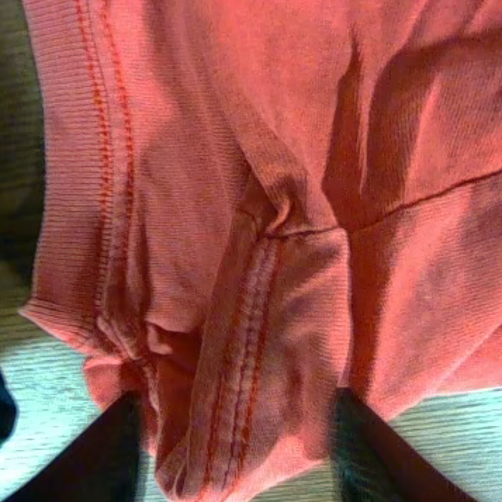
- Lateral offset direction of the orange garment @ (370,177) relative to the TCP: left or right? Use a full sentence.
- To grasp the orange garment @ (370,177), the jaws have to slide right.
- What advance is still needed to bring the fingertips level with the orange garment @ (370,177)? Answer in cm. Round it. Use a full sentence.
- Only counting the approach direction, the orange garment @ (370,177) is forward of the fingertip plane by 5 centimetres.
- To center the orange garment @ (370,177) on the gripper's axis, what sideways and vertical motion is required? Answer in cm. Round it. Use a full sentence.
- To center the orange garment @ (370,177) on the tool axis, the gripper moves 4 centimetres to the right and 4 centimetres up.
